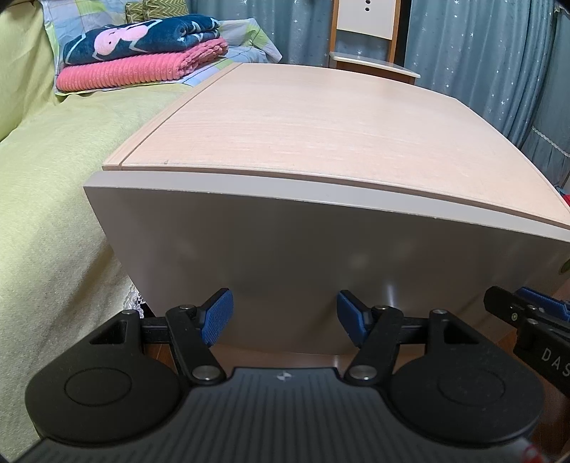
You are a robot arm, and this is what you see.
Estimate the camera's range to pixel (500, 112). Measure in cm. 96.7
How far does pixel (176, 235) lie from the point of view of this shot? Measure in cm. 13.5
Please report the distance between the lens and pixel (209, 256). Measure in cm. 14.1
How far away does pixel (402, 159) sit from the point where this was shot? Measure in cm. 14.4
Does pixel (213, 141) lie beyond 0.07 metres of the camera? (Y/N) Y
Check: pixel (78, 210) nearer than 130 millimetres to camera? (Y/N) N
